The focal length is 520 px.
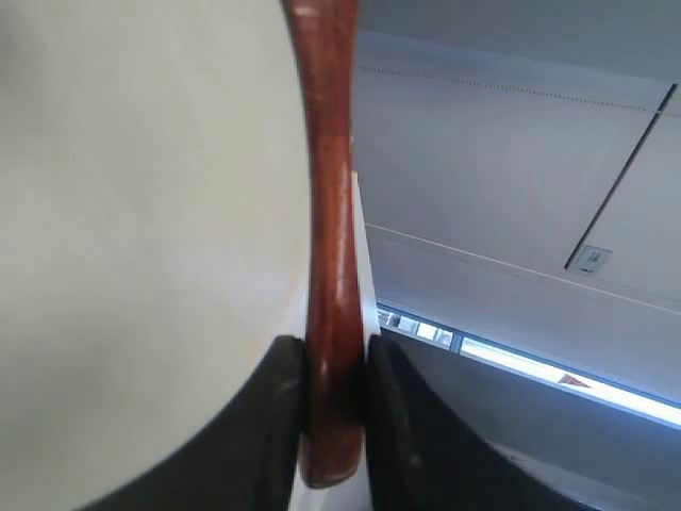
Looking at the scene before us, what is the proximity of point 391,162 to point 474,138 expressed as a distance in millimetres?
233

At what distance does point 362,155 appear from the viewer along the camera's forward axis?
1.29 metres

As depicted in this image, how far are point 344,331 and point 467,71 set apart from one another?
2.996ft

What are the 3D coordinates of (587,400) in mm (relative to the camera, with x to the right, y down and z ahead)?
(1022, 687, 2175)

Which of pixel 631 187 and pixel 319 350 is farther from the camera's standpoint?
pixel 631 187

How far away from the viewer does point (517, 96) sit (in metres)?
0.96

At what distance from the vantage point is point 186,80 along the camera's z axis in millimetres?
294

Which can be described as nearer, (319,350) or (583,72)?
(319,350)

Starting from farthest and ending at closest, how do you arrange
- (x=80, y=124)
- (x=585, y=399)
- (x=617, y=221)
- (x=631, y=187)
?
(x=585, y=399)
(x=617, y=221)
(x=631, y=187)
(x=80, y=124)

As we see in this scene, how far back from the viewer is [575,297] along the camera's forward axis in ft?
5.01

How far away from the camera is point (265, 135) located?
0.40 meters

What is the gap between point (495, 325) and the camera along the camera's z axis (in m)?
1.90

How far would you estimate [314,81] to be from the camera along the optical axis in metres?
0.10

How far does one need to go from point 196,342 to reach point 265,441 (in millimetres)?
319

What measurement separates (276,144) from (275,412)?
35.1cm

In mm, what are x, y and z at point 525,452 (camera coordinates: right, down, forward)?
(1051, 1239, 2990)

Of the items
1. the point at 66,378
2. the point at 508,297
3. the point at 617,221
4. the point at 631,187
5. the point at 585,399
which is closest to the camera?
the point at 66,378

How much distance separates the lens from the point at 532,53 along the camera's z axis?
2.596 ft

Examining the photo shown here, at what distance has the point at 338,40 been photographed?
0.10 meters

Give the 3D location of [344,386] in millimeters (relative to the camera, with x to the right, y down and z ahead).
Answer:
(1, 32, 108)

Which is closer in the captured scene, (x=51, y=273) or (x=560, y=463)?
(x=51, y=273)
